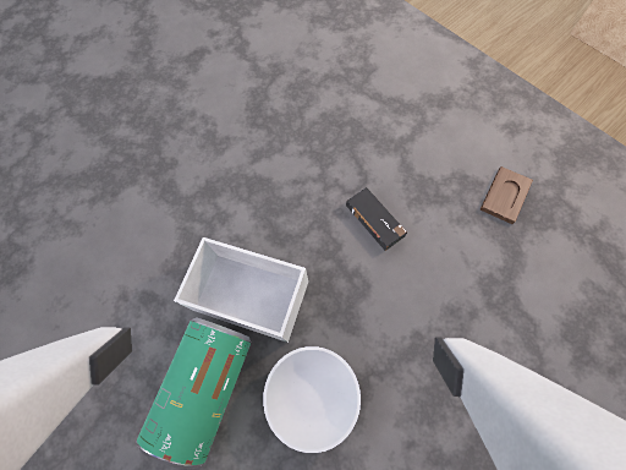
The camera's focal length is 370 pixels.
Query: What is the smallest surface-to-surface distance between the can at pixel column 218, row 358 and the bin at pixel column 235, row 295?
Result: Approx. 0.8 centimeters
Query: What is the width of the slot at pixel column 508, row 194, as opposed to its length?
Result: Approx. 2.0 centimeters
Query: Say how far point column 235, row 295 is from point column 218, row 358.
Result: Approx. 9.2 centimeters
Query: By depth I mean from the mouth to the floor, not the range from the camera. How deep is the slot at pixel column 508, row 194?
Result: Approx. 0.4 centimeters
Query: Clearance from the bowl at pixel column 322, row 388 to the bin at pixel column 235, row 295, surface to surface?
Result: Approx. 1.3 centimeters
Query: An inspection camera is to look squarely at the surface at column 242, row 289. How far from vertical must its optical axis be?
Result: Approx. 0 deg
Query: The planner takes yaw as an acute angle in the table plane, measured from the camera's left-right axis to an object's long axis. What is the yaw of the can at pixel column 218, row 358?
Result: Approx. 71 deg
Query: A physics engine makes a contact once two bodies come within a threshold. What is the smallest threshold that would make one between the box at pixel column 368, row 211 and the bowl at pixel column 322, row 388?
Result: Approx. 13.4 centimeters
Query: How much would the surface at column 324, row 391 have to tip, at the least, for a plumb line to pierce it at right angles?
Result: Approx. 0 deg
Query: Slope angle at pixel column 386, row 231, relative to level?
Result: Approx. 0 deg
